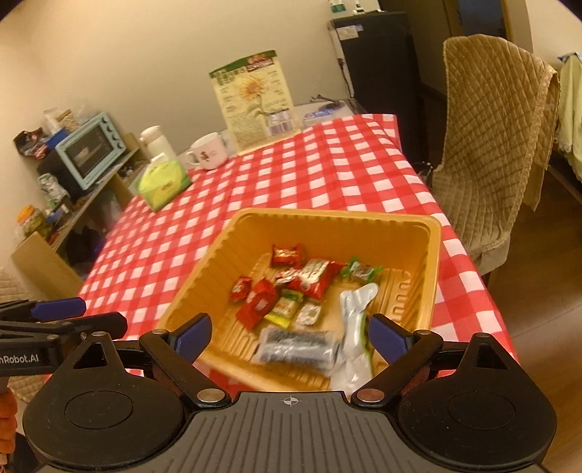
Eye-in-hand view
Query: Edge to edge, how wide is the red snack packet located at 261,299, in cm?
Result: 3.1cm
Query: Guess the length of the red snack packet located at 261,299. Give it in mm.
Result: 59mm
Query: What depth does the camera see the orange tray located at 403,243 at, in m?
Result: 0.285m
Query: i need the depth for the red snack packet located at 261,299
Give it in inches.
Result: 12.4in
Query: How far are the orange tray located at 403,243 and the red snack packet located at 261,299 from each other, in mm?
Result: 174mm
